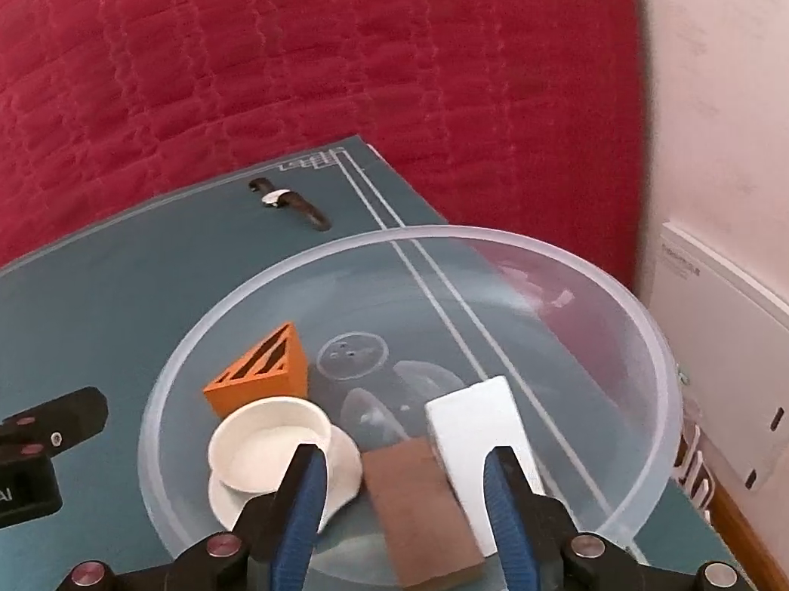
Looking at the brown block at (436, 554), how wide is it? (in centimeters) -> 2.7 centimeters
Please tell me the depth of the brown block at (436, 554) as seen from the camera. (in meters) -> 0.137 meters
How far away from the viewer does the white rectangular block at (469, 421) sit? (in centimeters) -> 15.4 centimeters
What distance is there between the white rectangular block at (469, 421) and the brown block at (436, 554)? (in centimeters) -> 4.6 centimeters
